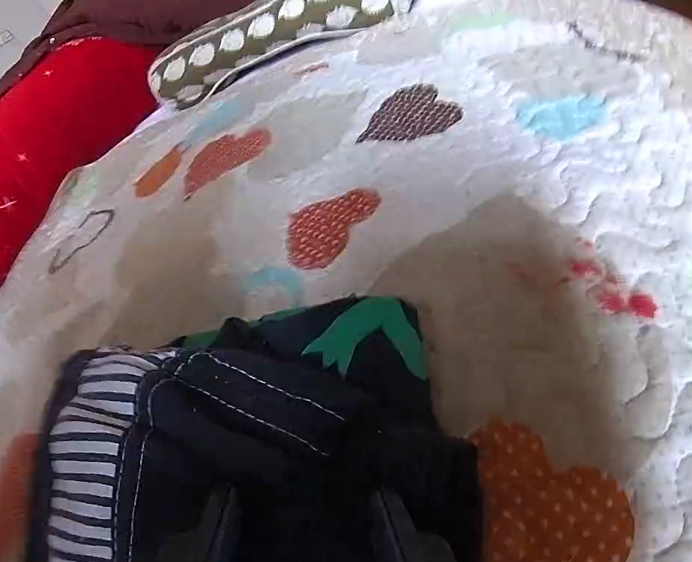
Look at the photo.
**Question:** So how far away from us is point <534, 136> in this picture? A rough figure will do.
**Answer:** 23 cm

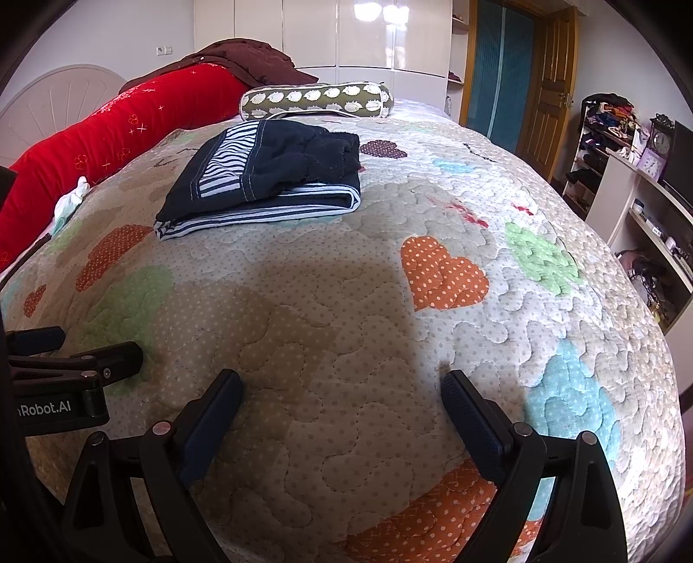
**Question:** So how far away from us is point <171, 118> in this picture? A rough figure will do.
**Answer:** 49 cm

